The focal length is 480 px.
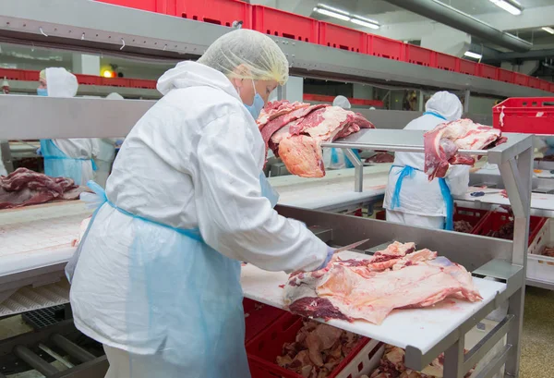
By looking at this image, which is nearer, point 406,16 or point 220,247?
point 220,247

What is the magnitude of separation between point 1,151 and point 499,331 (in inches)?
236

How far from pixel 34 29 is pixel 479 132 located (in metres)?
1.95

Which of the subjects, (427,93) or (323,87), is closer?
(427,93)

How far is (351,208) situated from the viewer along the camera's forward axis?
3.77 m

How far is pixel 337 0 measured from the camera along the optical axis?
32.0 ft

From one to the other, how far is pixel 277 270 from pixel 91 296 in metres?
0.65

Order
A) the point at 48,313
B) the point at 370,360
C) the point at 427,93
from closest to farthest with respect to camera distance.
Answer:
the point at 370,360
the point at 48,313
the point at 427,93

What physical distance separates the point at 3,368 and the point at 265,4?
543 centimetres

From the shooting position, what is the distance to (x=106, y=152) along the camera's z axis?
6.30 metres

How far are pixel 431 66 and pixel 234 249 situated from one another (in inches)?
161

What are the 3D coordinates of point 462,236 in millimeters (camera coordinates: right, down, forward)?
(896, 228, 2301)

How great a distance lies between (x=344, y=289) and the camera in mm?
1812

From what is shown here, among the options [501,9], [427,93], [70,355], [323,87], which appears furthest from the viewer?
[323,87]

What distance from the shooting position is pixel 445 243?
2.38 m

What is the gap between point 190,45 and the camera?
2.63 meters

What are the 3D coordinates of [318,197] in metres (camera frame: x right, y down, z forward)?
(0.32, 0.06, 3.69)

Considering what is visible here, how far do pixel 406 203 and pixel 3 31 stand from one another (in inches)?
117

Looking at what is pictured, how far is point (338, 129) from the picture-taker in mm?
2451

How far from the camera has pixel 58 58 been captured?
14328 millimetres

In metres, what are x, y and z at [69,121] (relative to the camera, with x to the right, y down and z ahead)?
(-0.93, -0.30, 2.14)

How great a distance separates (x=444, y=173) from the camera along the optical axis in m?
1.92

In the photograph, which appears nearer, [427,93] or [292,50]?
[292,50]
